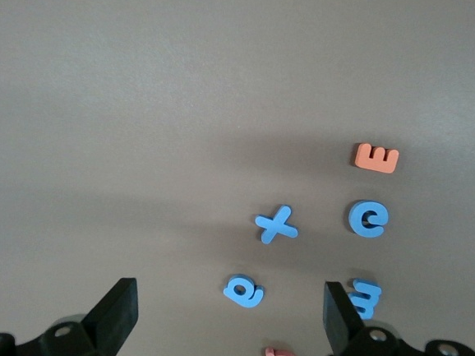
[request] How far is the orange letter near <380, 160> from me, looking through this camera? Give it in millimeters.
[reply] About 262 mm
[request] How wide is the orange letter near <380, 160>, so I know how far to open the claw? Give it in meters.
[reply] About 0.020 m
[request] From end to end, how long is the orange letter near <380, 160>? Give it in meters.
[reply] About 0.034 m
